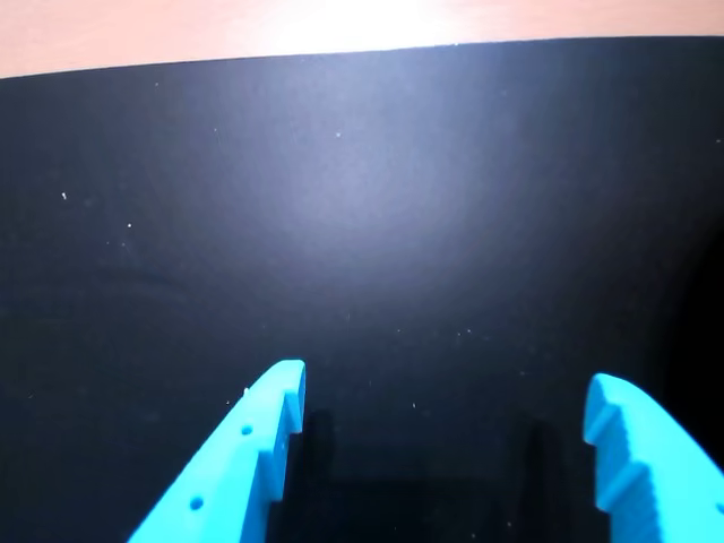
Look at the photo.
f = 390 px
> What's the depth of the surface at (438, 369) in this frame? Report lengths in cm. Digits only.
17.3
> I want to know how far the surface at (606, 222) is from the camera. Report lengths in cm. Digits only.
18.3
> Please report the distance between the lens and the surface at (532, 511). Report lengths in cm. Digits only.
15.8
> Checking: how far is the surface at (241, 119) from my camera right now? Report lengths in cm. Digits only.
20.9
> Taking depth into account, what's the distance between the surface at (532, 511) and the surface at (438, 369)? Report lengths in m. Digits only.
0.066
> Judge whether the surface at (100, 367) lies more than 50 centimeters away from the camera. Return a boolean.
False
